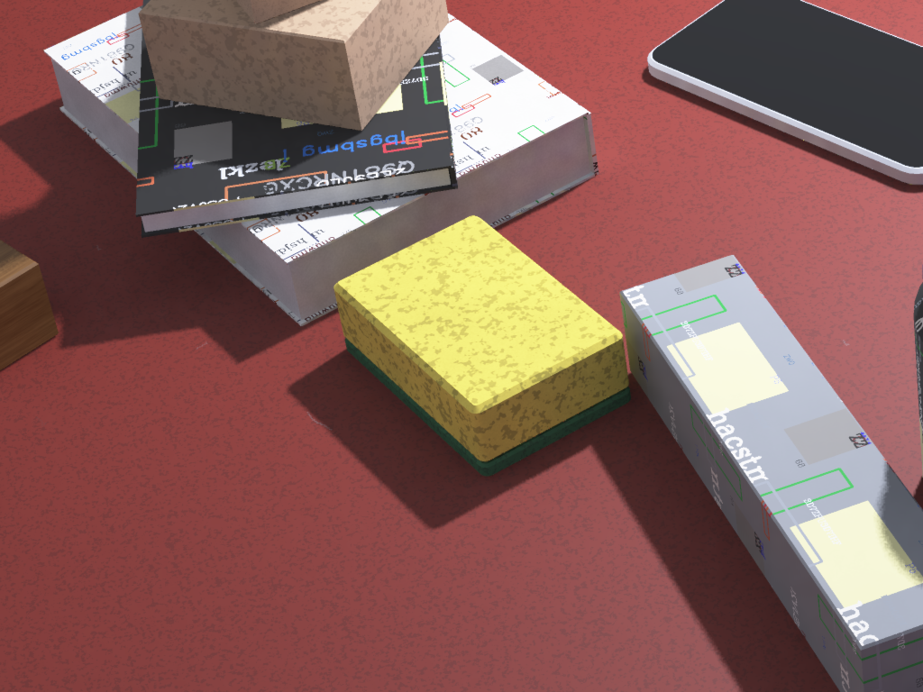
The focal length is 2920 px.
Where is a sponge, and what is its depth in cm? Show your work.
Location: (483, 344)
Edges: (415, 414), (546, 273)
Size in pixels = √((546 - 415)² + (414 - 273)²) = 192 px
Physical size ≈ 7.0 cm
Depth = focal length × physical size / size in pixels = 2920 × 7.0 / 192 = 106.5 cm
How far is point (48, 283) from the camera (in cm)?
115.2
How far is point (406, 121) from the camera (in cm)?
113.1
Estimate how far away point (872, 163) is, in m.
1.130
